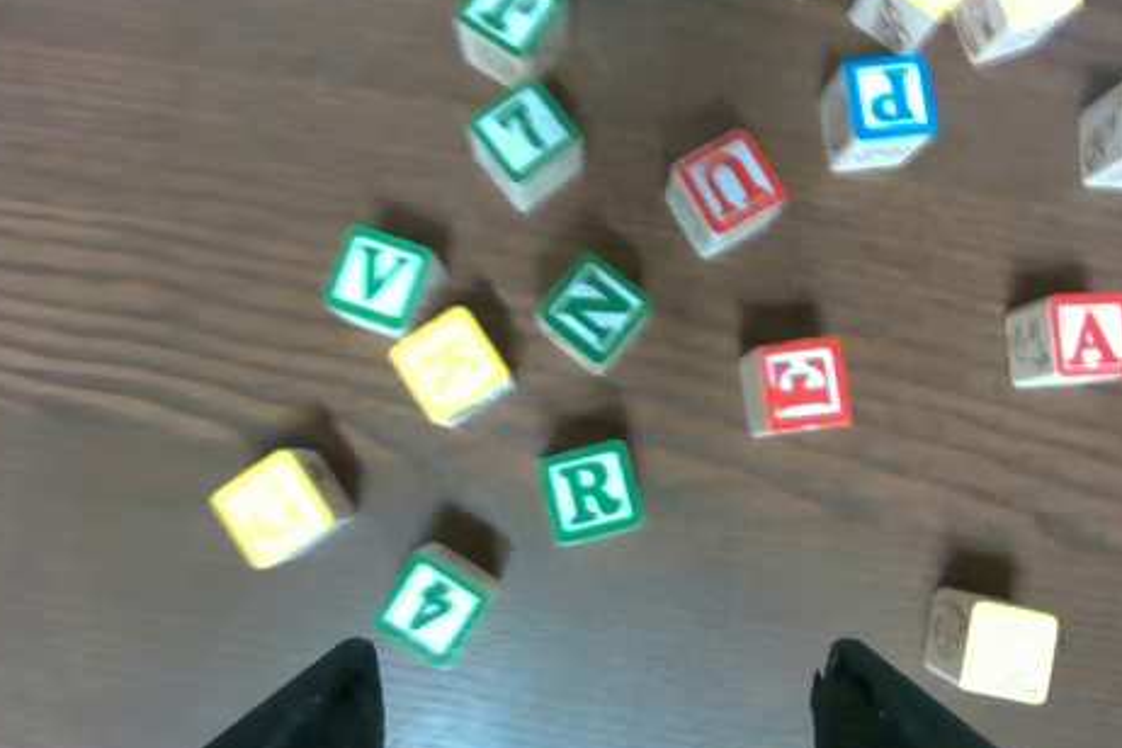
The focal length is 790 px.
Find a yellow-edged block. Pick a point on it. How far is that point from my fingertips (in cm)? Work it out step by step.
Where the fingertips would meet: at (585, 685), depth ≈ 9.5 cm
Yellow-edged block: at (450, 365), depth ≈ 26.6 cm
Ahead = object depth − fingertip depth = 26.6 − 9.5 = 17.1 cm
Right of the fingertips ≈ -4.7 cm
Down from the fingertips ≈ -4.7 cm
Distance = √(ahead² + right² + down²) = √(17.1² + (-4.7)² + (-4.7)²) = 18.3 cm
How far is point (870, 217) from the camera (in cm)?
30.5
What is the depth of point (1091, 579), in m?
0.296
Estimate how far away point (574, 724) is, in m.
0.287
